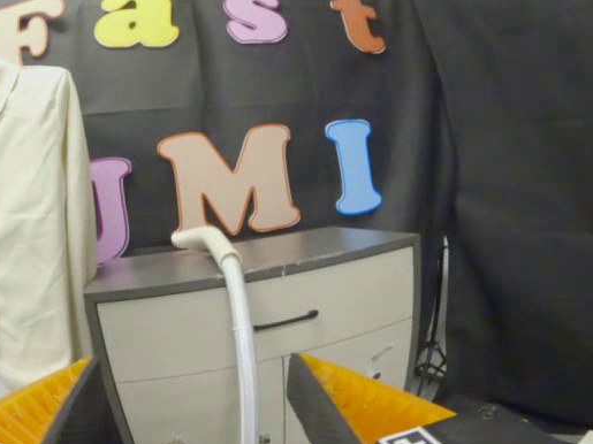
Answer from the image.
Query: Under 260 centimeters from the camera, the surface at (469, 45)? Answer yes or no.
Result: Yes.
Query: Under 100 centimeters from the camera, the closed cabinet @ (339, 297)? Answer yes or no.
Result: Yes.
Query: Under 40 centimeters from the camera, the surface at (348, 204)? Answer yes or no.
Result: No.
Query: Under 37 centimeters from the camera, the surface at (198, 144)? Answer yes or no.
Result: No.
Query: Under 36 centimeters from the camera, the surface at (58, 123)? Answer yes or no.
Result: No.
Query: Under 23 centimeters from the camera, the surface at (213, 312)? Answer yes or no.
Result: No.
